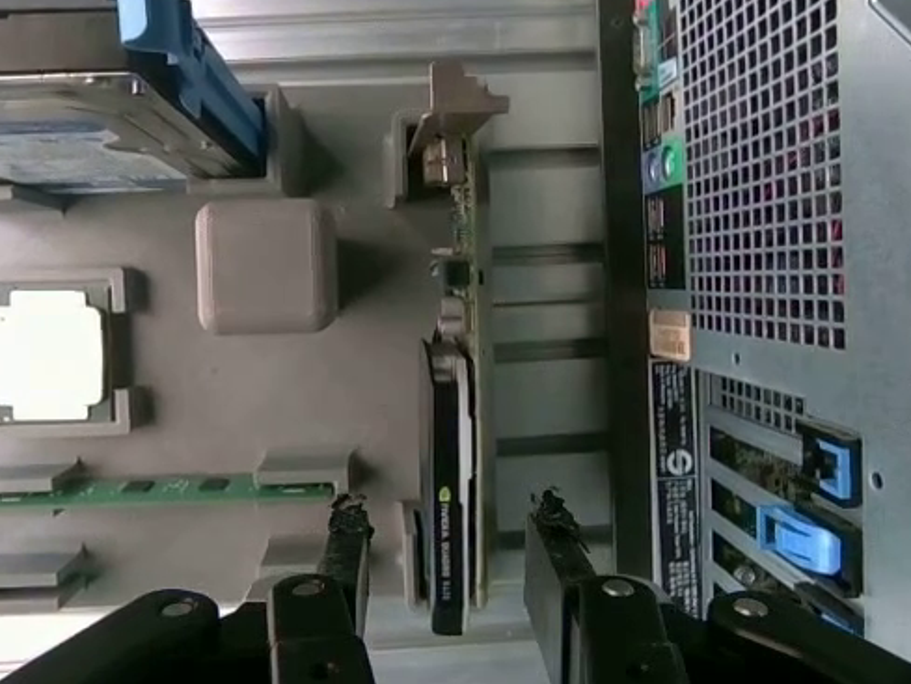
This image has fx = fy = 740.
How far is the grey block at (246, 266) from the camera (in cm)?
15.6
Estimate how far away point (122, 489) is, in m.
0.28
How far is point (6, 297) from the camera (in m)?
0.28
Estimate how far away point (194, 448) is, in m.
0.30
